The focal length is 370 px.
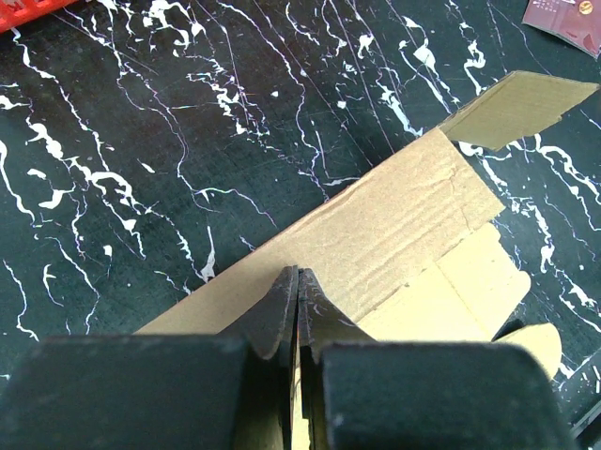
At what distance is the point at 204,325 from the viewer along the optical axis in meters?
0.146

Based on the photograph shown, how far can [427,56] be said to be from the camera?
28.1 cm

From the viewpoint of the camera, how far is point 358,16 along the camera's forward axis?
27.8 cm

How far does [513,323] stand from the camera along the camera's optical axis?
0.855 ft

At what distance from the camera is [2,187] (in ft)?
0.754

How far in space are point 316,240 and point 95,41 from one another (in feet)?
0.727

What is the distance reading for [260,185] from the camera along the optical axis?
0.824 ft

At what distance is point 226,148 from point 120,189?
0.075m

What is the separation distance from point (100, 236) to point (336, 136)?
0.172 meters

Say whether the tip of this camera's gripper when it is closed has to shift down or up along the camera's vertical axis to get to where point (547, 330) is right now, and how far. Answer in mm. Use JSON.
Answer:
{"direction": "down", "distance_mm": 52}

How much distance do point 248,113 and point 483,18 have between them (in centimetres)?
20.8

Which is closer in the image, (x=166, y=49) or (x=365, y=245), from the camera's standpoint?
(x=365, y=245)

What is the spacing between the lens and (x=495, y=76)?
0.941 ft

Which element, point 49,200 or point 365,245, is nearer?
point 365,245

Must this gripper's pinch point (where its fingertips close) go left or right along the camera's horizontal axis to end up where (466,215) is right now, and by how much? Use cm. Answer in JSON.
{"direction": "right", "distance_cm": 7.6}

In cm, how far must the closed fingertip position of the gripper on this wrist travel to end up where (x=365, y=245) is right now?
3.3

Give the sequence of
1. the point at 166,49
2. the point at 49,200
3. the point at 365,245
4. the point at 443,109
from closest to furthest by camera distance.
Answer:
the point at 365,245
the point at 49,200
the point at 166,49
the point at 443,109

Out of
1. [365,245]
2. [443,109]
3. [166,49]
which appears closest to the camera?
[365,245]

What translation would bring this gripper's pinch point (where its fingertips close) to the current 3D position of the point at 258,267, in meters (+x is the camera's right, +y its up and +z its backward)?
(-0.016, 0.003, -0.003)

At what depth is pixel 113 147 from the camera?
0.242m

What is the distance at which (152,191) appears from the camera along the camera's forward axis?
0.241 metres

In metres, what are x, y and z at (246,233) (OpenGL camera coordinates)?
(-0.037, -0.004, -0.245)

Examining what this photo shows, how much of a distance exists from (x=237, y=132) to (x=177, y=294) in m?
0.116

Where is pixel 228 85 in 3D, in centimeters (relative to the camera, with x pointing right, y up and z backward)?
(-5.2, 10.1, -25.8)

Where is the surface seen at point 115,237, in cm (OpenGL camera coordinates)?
(-12.0, -0.6, -23.4)

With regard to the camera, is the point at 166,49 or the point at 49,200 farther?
the point at 166,49

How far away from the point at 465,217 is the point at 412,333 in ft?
0.363
